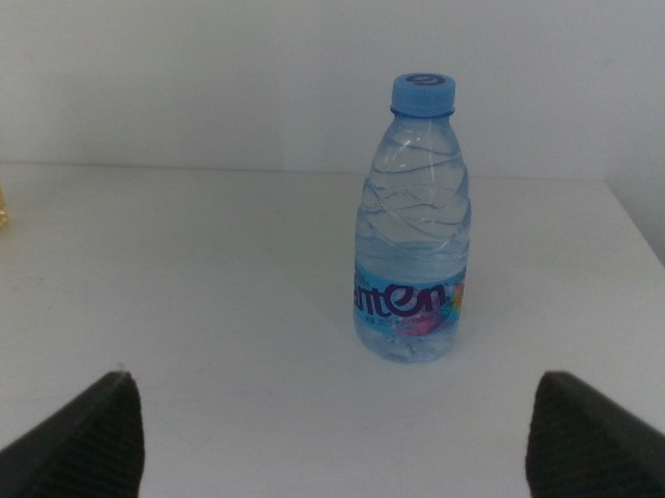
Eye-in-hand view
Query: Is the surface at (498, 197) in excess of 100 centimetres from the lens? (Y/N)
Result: N.
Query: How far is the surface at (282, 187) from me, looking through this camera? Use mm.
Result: The depth is 609 millimetres.
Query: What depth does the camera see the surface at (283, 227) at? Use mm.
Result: That's 538 millimetres.
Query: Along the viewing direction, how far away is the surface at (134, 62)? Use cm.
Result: Somewhere near 58.7 centimetres.
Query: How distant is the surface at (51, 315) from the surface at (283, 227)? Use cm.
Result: Just about 20.1 centimetres.
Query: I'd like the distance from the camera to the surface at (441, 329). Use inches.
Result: The surface at (441, 329) sits about 14.7 inches away.
